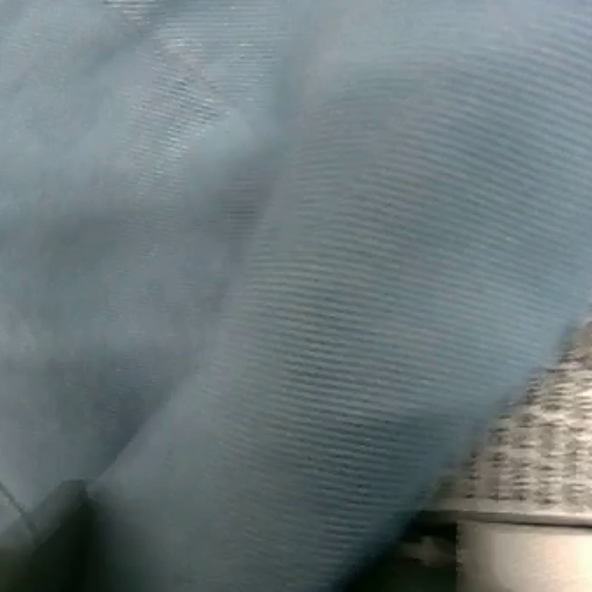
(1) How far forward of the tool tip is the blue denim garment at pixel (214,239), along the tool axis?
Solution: Roughly 0.045 metres ahead of the tips.
